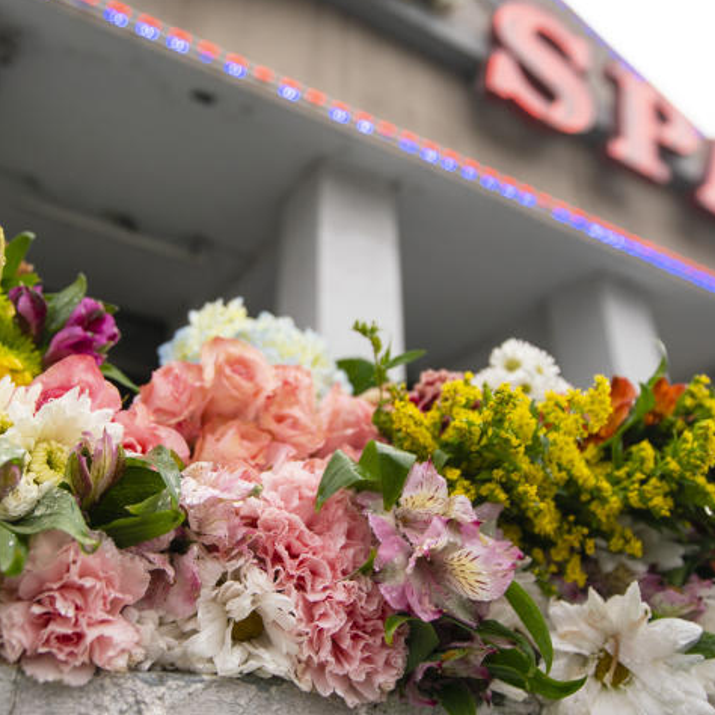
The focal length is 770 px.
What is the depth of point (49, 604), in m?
0.26
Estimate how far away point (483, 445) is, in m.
0.34
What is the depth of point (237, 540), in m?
0.30
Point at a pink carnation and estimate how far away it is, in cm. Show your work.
Pixel: (70, 611)
Edges: (18, 659), (124, 554)
Size in pixels = √((124 - 18)² + (659 - 554)²) = 149 px
Real size ≈ 5.1 cm
Distance from the camera = focal length × real size / size in pixels = 770 × 5.1 / 149 = 26.4 cm
